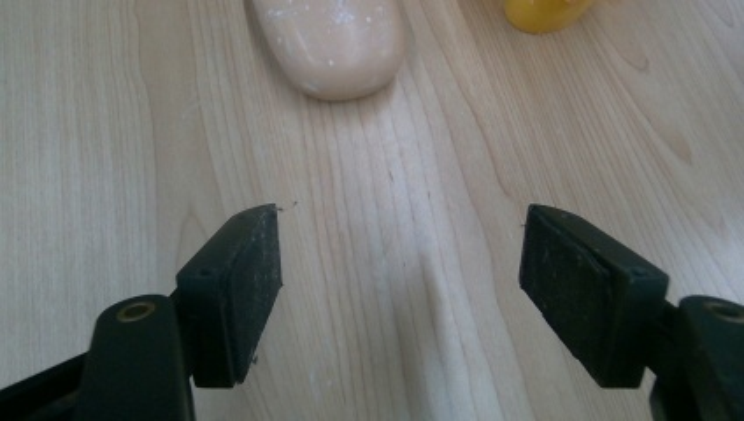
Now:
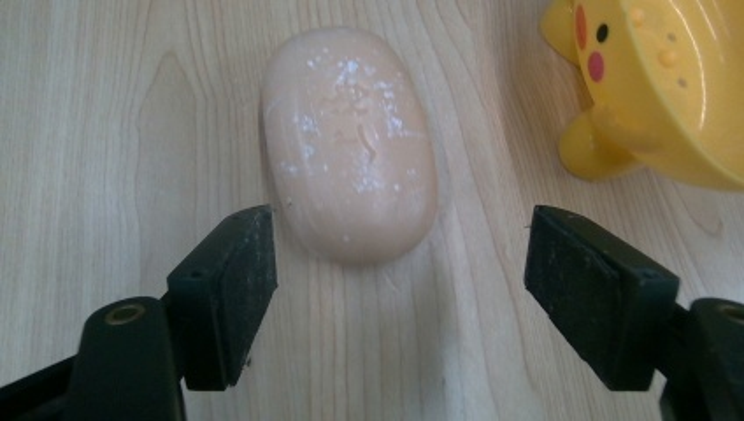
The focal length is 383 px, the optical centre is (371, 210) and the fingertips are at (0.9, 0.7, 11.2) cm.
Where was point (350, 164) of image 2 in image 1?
[328, 3]
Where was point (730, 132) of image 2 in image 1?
out of view
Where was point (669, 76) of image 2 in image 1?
out of view
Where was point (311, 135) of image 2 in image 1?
out of view
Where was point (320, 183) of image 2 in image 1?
[304, 20]
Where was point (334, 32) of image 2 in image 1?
out of view
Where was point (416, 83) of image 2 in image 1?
out of view
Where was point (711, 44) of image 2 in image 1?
out of view
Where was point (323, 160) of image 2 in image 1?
[305, 2]
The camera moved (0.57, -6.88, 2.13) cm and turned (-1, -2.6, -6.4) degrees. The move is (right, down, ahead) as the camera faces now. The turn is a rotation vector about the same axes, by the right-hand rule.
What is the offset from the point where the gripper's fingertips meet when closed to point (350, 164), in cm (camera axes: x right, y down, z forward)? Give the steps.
Match in image 1: (328, 3)
Lens distortion: small
Without the rotation = (328, 3) rotated by (1, 2.6, 6.4) degrees = (369, -8)
Disparity in y = -8 − 164 = -172 px
Pixels from centre = -8 − 210 = -218 px
Depth = (focal length × move down − pixels from centre × move ahead) ÷ disparity = (383 × (-6.88) − (-218) × 2.13) ÷ (-172) = (-2635.04 − (-464.34)) ÷ (-172) = -2170.7 ÷ (-172) = 12.6 cm
Right of the camera = (x − centre x) × depth ÷ focal length = (350 − 371) × 12.6 ÷ 383 = -0.7 cm
Down from the camera = (y − centre y) × depth ÷ focal length = (164 − 210) × 12.6 ÷ 383 = -1.5 cm
From the fingertips = (right, down, depth) − fingertips = (-0.7, -1.5, 12.6) − (0.9, 0.7, 11.2) = (-1.6, -2.2, 1.4) cm
Would the fingertips close on that exact spot? no
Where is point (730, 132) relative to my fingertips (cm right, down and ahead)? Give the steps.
Match in image 1: out of view, so can't triangulate
Depth ≈ 13.5 cm
Right of the camera ≈ 12.8 cm
Down from the camera ≈ -2.8 cm
From the fingertips = (right, down, depth) − fingertips = (12.8, -2.8, 13.5) − (0.9, 0.7, 11.2) = (11.9, -3.5, 2.3) cm
Would the fingertips close on that exact spot? no
